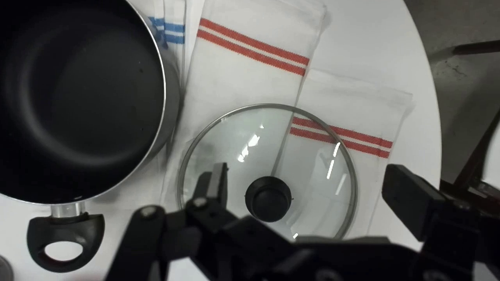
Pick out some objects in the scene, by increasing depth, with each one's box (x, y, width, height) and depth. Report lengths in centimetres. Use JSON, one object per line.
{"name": "white striped towel", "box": [129, 0, 57, 85], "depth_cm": 37.1}
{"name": "white striped towel", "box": [163, 0, 162, 211], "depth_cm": 37.8}
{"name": "black cooking pot", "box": [0, 0, 179, 272], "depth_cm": 38.6}
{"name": "white striped towel", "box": [283, 69, 129, 169], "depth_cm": 39.1}
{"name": "glass pot lid", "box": [177, 104, 180, 137], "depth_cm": 40.1}

